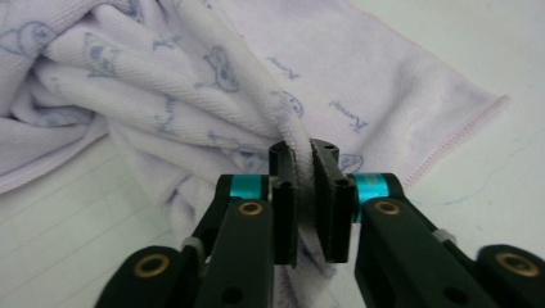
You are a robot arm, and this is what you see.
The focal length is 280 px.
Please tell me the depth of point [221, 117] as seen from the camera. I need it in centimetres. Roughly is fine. 12 centimetres
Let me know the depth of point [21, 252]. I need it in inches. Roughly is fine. 6 inches
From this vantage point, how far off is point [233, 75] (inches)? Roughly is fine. 5 inches
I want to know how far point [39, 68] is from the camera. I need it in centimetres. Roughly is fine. 13 centimetres
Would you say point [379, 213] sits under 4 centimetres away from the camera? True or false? False
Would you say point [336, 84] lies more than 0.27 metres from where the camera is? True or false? False
